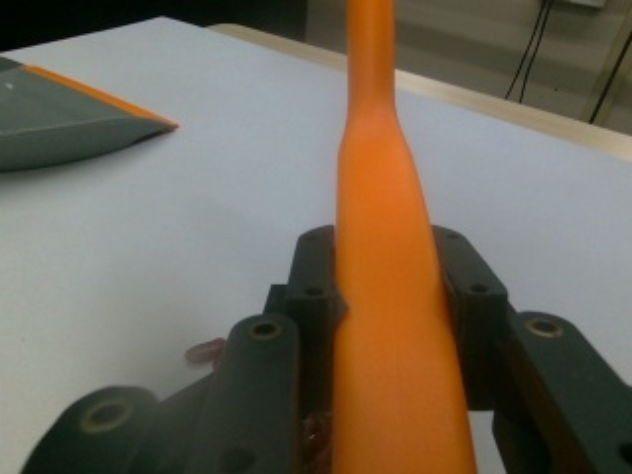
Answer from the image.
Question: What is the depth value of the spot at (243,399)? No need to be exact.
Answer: 5 centimetres

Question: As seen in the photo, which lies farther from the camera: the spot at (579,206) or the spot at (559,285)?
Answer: the spot at (579,206)

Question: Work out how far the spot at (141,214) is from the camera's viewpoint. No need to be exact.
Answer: 23 centimetres

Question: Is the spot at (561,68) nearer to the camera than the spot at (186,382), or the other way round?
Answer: the spot at (186,382)

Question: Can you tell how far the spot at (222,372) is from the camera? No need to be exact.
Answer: 6 centimetres

